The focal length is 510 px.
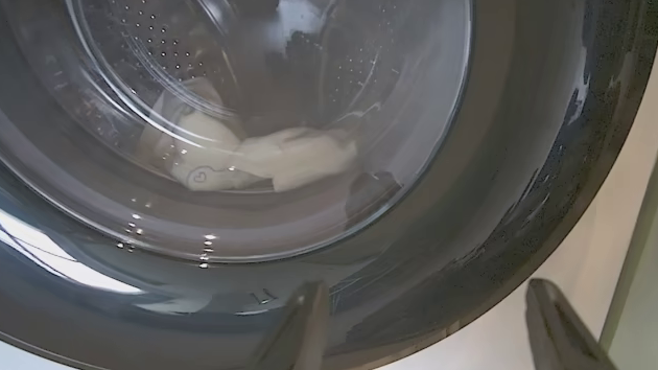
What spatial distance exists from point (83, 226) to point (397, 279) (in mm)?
210

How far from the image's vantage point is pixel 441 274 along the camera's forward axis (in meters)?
0.34

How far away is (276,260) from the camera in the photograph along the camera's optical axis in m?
0.37

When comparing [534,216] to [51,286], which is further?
[51,286]

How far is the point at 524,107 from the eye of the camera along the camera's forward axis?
0.28m

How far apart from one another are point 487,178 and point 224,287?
7.83 inches

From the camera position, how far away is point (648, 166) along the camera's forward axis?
0.34 m

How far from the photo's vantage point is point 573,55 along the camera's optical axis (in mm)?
262

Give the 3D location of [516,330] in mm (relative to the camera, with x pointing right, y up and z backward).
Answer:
(163, -129, -424)

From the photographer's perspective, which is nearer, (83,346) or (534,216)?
(534,216)

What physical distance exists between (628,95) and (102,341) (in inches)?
14.73

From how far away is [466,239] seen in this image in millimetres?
325

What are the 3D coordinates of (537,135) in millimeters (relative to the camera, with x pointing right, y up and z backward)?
(121, 29, -287)

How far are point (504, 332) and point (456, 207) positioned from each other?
170 millimetres

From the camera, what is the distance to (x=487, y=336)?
427mm

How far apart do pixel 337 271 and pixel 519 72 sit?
18.1 cm

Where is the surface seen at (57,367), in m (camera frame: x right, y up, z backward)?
(-0.213, -0.146, -0.437)

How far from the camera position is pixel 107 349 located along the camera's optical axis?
38.0 cm

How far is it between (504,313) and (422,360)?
0.09 metres

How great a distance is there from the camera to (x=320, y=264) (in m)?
0.36
